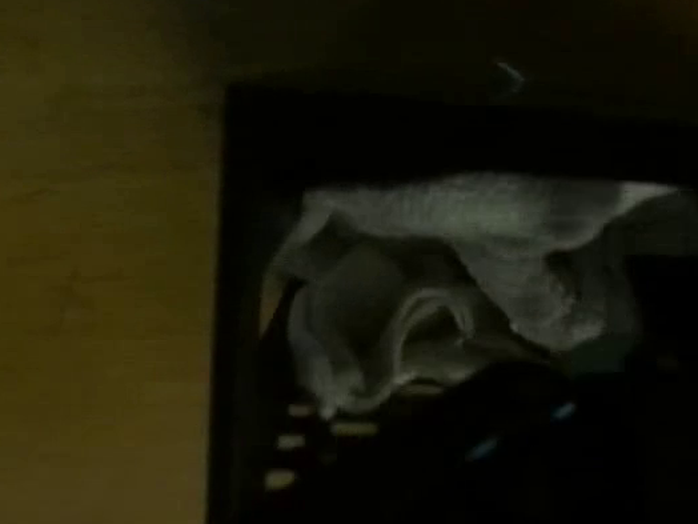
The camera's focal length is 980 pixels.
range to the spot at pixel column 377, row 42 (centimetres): 27.3
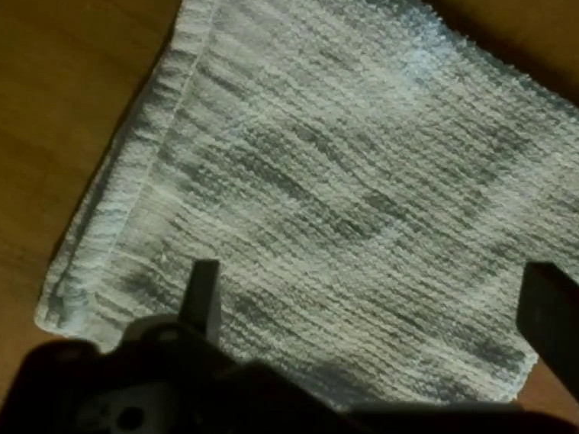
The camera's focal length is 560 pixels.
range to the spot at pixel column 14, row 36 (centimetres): 22.0
